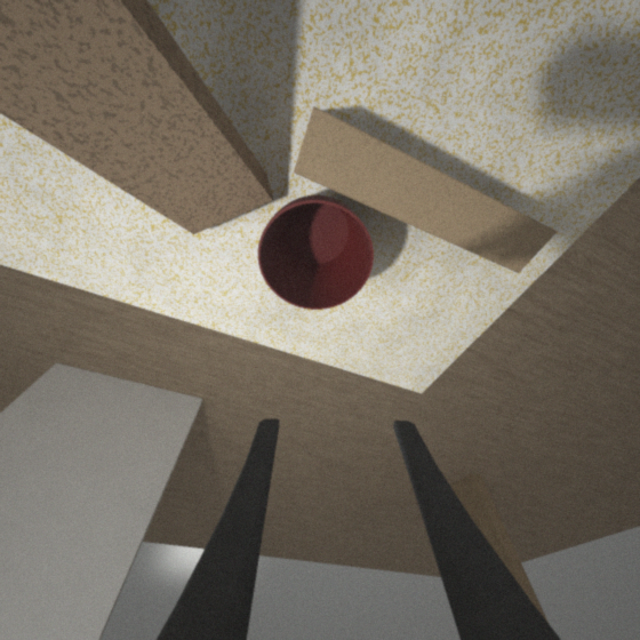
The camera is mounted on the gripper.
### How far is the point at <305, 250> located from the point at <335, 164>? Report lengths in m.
0.10 meters

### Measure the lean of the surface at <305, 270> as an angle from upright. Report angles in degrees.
16°

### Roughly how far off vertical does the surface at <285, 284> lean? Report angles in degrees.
7°

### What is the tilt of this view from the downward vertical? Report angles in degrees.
36°

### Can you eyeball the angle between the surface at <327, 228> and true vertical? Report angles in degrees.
90°

